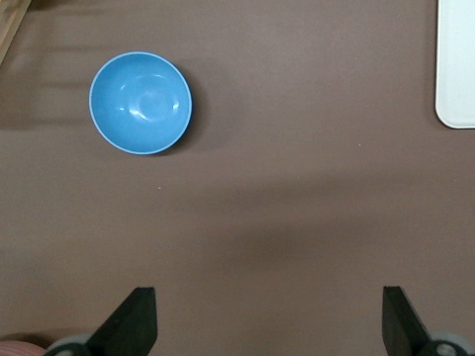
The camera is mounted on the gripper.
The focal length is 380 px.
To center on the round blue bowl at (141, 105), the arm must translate left.
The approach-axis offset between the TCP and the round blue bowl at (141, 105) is 38.3 centimeters.
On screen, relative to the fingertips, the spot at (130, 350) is lower.
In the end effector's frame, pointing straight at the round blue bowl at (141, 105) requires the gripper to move up.
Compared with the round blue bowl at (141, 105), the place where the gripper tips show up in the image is lower.
